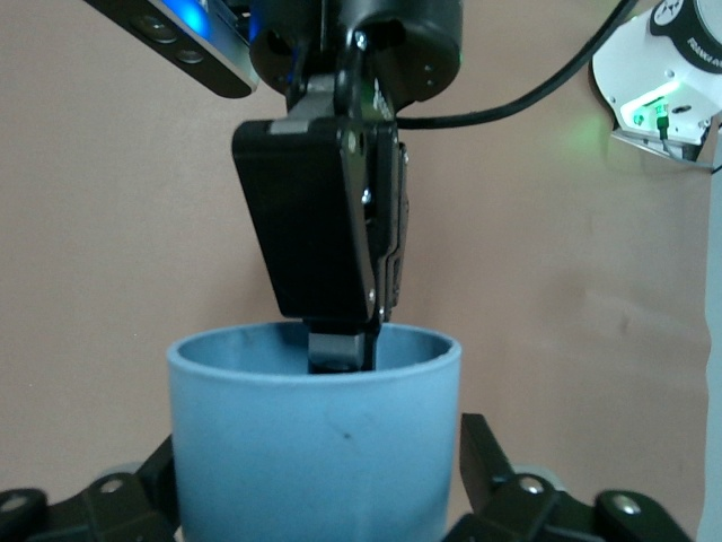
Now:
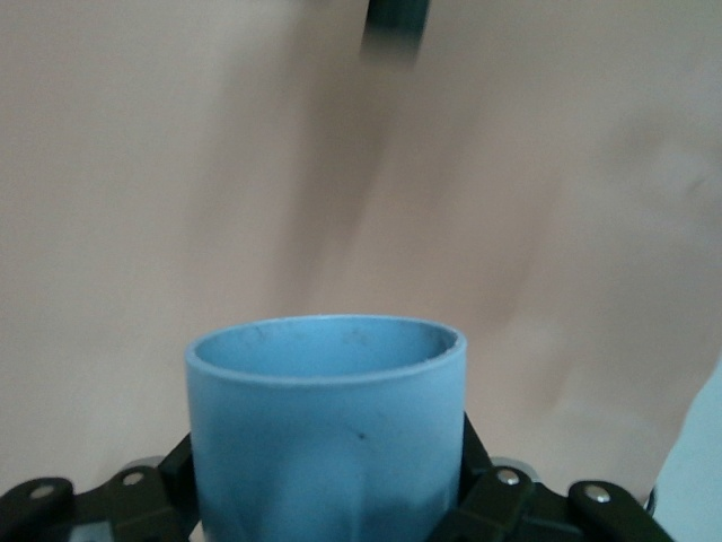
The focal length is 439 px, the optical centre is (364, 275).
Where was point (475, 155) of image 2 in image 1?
[427, 325]
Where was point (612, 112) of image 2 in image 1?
[538, 271]
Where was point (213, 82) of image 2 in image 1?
[184, 295]
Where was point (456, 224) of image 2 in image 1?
hidden
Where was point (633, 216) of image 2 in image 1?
[581, 357]
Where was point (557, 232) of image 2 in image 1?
[516, 382]
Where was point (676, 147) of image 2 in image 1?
[600, 292]
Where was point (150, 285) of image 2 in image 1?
hidden
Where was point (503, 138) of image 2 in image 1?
[450, 306]
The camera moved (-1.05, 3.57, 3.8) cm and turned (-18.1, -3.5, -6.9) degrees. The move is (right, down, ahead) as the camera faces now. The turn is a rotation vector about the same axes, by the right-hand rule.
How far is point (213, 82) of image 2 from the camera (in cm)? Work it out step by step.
In image 1: (184, 295)
Lens distortion: small
Without the rotation = (184, 295) rotated by (18.1, 3.5, 6.9) degrees = (215, 134)
Shift in y = 134 − 82 = 52 px
Pixels from centre = 134 − 275 = -141 px
Depth = (focal length × move down − pixels from centre × move ahead) / shift = (439 × 3.57 − (-141) × 3.8) / 52 = (1567.23 − (-535.8)) / 52 = 2103.03 / 52 = 40.4 cm
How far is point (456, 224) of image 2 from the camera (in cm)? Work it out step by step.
In image 1: hidden, so can't triangulate
Estimated depth ≈ 48.1 cm
